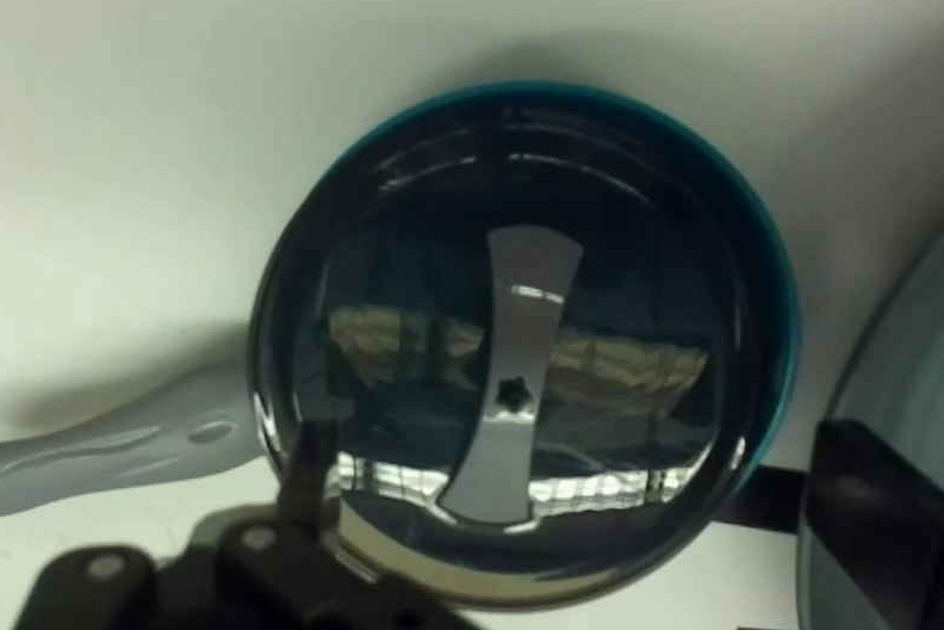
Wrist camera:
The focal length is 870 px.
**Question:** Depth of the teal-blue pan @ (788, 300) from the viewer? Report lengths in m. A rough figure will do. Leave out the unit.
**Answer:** 0.18

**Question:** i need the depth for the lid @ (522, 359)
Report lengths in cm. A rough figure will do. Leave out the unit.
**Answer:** 18

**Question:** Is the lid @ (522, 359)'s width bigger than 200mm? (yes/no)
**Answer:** No.

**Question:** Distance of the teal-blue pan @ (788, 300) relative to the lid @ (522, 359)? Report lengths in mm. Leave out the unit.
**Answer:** 55

